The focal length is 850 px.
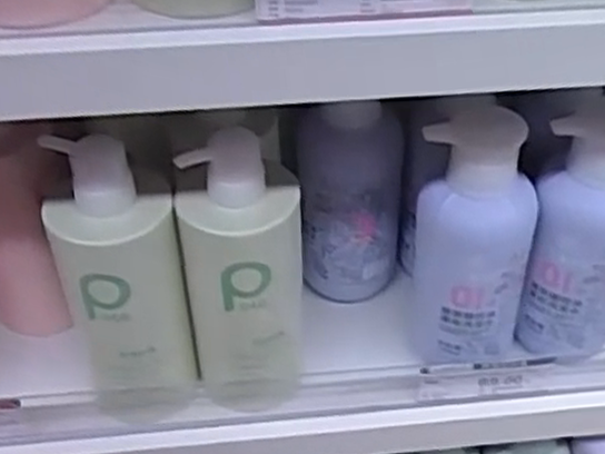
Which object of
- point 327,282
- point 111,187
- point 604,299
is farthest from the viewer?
point 327,282

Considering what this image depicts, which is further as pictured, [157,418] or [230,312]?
[157,418]

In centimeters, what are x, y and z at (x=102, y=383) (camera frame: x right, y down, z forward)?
(-13.7, 10.8, 59.4)

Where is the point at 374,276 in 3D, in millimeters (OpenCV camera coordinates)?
(57, 39, 677)

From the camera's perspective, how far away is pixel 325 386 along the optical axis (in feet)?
2.04

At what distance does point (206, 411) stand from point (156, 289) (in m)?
0.13

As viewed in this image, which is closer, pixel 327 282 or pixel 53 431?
pixel 53 431

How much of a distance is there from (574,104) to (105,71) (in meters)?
0.31

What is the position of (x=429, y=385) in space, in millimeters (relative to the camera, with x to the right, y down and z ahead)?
(94, 117, 626)

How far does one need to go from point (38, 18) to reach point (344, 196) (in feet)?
0.91

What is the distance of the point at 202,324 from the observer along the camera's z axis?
0.57 meters

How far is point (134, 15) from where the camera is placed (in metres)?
0.40

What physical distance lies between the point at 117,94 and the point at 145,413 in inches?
11.91

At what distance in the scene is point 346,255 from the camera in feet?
2.13

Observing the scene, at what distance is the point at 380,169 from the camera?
60.2 centimetres

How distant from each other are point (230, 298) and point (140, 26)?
208 mm

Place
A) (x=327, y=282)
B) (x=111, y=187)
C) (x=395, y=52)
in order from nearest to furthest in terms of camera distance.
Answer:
(x=395, y=52)
(x=111, y=187)
(x=327, y=282)

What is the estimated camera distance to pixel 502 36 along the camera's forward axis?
15.71 inches

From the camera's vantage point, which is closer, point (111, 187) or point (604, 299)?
point (111, 187)

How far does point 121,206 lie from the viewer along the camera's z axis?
52.0cm

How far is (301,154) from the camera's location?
0.61 m

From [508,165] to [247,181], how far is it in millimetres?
163

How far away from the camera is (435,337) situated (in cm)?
61.3
